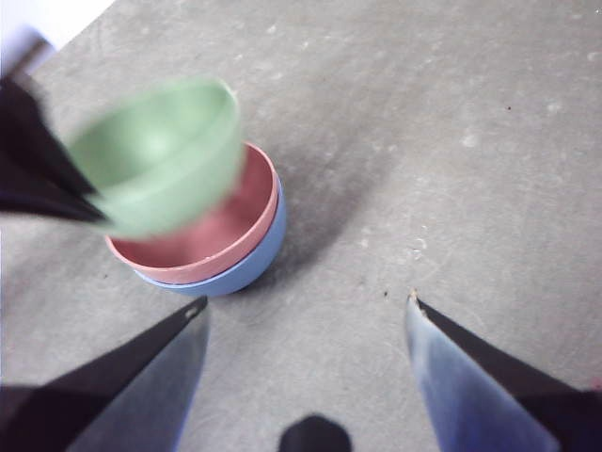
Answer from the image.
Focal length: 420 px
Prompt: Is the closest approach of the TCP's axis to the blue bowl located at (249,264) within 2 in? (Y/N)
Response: N

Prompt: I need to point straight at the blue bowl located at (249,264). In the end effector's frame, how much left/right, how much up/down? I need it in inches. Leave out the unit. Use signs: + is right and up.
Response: [-1.8, -3.1]

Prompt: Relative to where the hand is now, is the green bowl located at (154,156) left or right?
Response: left

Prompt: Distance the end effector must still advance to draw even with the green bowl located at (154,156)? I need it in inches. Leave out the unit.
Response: 10.2

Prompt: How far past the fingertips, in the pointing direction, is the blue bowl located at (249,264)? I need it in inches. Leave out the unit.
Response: 7.4

